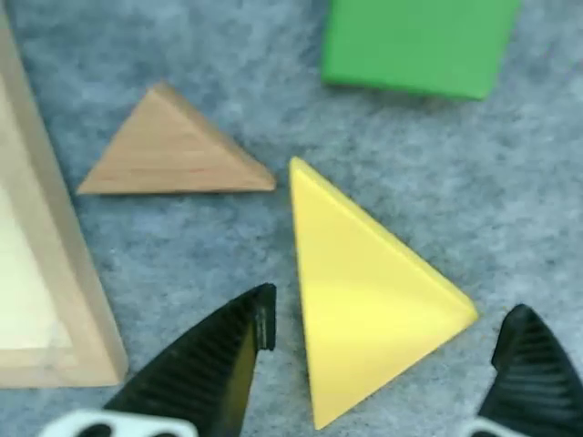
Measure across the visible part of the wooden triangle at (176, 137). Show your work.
Physical span ≈ 2.3 cm
Edge pixels: (176, 93), (176, 192)
Span in the image = 192 - 93 = 99 px
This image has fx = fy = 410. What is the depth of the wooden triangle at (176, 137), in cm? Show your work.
Distance from the camera = focal length * physical span / span in the image = 410 * 2.3 / 99 = 9.5 cm
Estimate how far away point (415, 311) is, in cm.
10.5
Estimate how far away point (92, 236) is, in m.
0.116
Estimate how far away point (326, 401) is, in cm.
12.1
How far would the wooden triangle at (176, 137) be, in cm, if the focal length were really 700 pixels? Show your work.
Distance from the camera = focal length * physical span / span in the image = 700 * 2.3 / 99 = 16.3 cm
